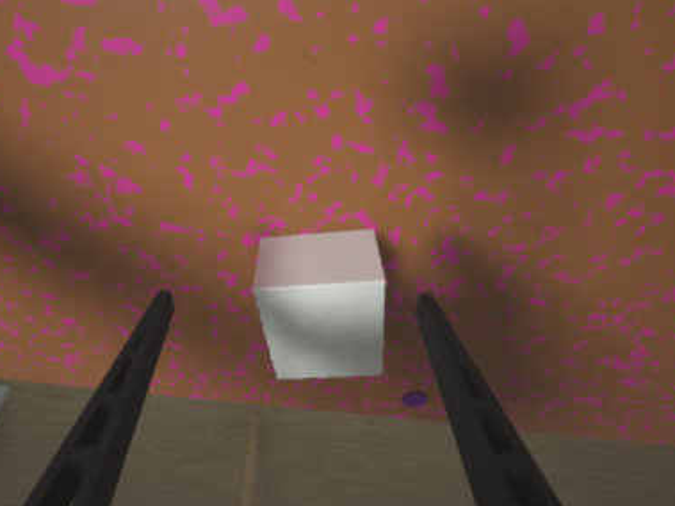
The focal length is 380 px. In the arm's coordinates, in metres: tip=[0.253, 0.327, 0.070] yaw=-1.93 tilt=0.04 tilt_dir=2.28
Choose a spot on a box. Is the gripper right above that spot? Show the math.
Box: at (321, 303)
Where the gripper would land: (297, 191)
Error right in the image: about 0.013 m
Error up in the image: about -0.039 m
Image right, in the arm's axes = (cos(yaw), sin(yaw)) = (cos(-1.93), sin(-1.93)) = (-0.352, -0.936)
Image up, in the arm's axes = (-sin(yaw), cos(yaw)) = (0.936, -0.352)
Move = error right * image right + error up * image up = 0.013 * (-0.352, -0.936) + (-0.039) * (0.936, -0.352) = (-0.041, 0.002) m
Goal = tip + move = (0.253, 0.327) + (-0.041, 0.002) = (0.212, 0.329) m
Length of the move = sqrt((-0.041)^2 + 0.002^2) = 0.041 m
Lined up (within 0.02 m)? 0.041 >= 0.02, so no
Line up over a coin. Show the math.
Coin: at (414, 399)
Where the gripper would land: (297, 191)
Error right in the image: about 0.097 m
Error up in the image: about -0.198 m
Image right, in the arm's axes = (cos(yaw), sin(yaw)) = (cos(-1.93), sin(-1.93)) = (-0.352, -0.936)
Image up, in the arm's axes = (-sin(yaw), cos(yaw)) = (0.936, -0.352)
Move = error right * image right + error up * image up = 0.097 * (-0.352, -0.936) + (-0.198) * (0.936, -0.352) = (-0.219, -0.021) m
Goal = tip + move = (0.253, 0.327) + (-0.219, -0.021) = (0.034, 0.306) m
Length of the move = sqrt((-0.219)^2 + (-0.021)^2) = 0.220 m
Lined up to begin with (within 0.02 m)? 0.220 >= 0.02, so no
